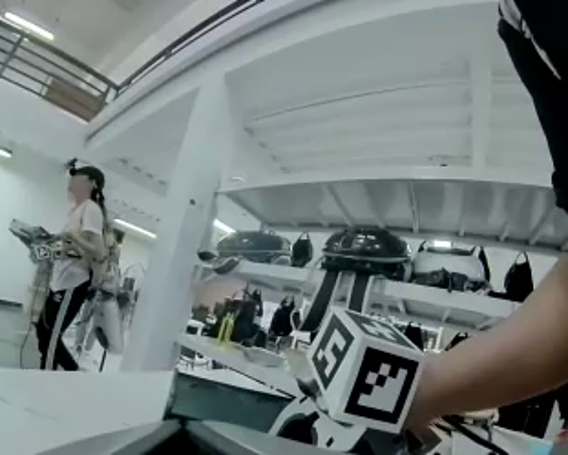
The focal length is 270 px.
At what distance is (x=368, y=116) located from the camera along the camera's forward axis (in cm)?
232.8

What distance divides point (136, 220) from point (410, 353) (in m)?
5.681

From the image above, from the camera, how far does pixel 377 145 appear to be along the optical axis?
265.5 centimetres

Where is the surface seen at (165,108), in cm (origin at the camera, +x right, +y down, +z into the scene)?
(-92.0, -103.8, 214.6)

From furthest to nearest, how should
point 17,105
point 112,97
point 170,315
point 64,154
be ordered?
1. point 112,97
2. point 64,154
3. point 17,105
4. point 170,315

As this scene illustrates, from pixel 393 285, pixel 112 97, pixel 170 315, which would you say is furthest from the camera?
pixel 112 97

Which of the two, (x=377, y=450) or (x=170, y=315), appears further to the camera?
(x=170, y=315)

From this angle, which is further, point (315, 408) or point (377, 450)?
point (315, 408)

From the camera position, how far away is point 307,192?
4.644ft

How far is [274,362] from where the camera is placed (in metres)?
1.182

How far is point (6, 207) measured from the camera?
301.3cm

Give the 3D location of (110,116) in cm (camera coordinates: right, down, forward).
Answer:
(-184.0, -137.2, 269.0)

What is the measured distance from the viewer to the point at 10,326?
217.4cm

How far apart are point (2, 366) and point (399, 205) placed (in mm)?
2947

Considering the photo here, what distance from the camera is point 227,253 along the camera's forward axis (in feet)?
4.774

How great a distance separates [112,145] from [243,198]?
2176 millimetres

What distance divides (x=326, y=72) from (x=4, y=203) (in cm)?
478.7

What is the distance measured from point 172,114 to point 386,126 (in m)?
1.769

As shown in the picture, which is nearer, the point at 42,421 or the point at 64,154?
the point at 42,421

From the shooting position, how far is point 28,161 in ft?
10.998

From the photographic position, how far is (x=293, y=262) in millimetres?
1760

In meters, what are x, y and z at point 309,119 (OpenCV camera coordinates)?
(0.247, -0.935, 2.502)

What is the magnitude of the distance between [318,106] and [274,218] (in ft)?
3.519
